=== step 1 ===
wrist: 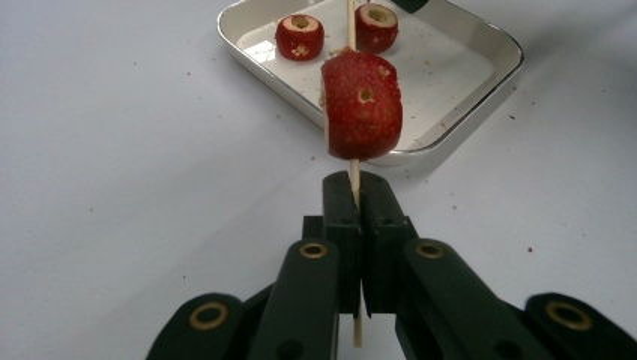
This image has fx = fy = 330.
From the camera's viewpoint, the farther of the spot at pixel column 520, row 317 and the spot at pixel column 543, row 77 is the spot at pixel column 543, row 77.
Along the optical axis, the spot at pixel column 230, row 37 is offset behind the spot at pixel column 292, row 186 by 47 millimetres.
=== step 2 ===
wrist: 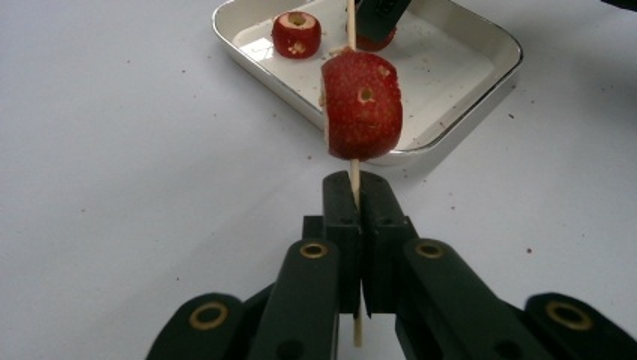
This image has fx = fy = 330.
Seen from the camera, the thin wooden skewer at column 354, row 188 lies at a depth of 92 millimetres.
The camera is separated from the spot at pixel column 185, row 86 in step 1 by 182 millimetres.
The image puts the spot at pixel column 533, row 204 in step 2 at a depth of 158 millimetres.
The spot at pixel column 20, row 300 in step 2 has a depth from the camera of 112 millimetres.
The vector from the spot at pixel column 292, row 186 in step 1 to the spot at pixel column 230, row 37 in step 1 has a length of 110 millimetres.
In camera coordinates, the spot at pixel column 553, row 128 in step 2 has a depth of 191 millimetres.
